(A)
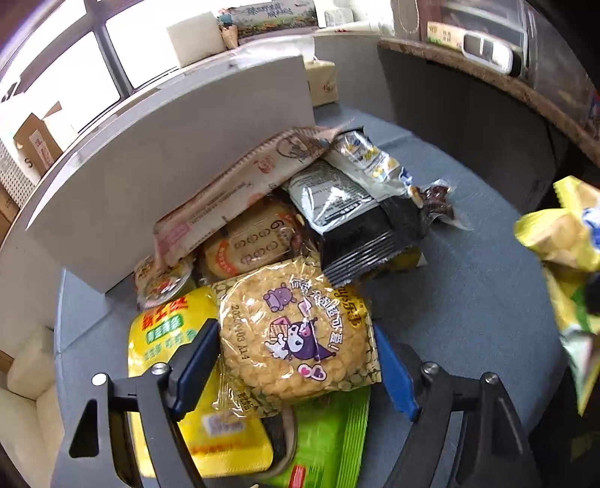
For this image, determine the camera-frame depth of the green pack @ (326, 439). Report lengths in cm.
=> ~9.0 centimeters
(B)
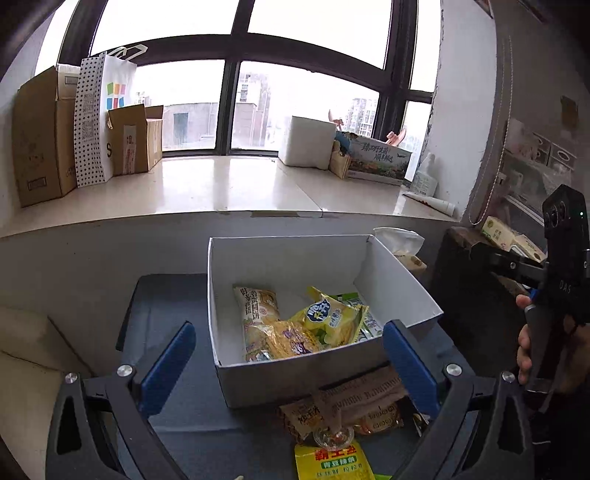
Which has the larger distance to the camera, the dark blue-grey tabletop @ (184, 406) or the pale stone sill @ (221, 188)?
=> The pale stone sill
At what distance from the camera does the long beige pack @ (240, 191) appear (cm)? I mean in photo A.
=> ~14.8 centimeters
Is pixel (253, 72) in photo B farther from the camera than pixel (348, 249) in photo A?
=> Yep
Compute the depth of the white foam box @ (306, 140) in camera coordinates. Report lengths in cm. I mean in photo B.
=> ~70.0 centimeters
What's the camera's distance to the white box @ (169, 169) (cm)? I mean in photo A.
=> ~15.3 centimeters
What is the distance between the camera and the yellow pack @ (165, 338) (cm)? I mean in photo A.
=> ~11.8 centimeters
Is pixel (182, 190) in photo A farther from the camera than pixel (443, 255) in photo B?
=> Nope
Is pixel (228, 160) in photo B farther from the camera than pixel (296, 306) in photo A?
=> Yep
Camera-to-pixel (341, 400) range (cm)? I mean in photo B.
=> ~21.3 centimeters
